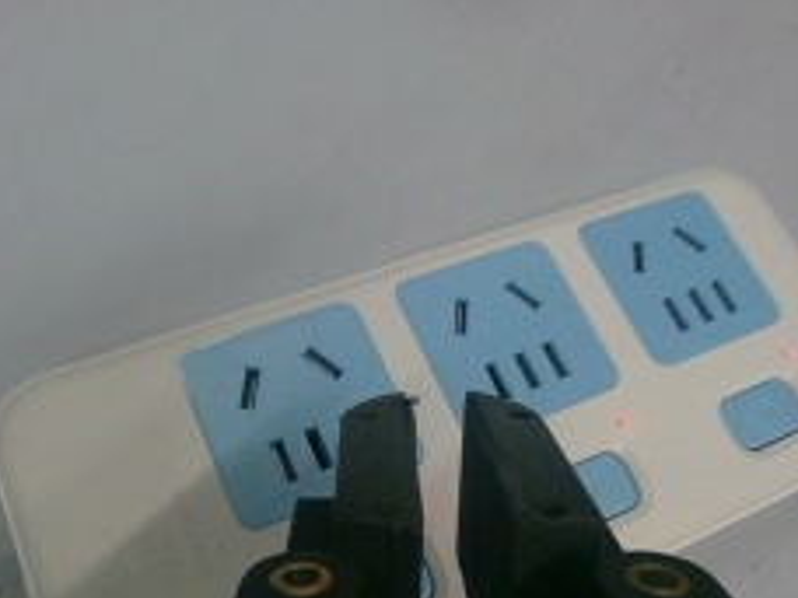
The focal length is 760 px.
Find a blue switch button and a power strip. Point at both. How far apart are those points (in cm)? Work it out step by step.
Blue switch button: pixel (768, 417), depth: about 14.8 cm
Power strip: pixel (638, 312), depth: about 15.1 cm
Gap across the image: about 3.2 cm
Depth gap = 15.1 - 14.8 = 0.3 cm
Distance = sqrt(gap across the image^2 + depth gap^2) = sqrt(3.2^2 + 0.3^2) = 3.2 cm
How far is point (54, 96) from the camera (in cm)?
18.7
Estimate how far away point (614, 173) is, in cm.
20.5
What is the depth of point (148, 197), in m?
0.180
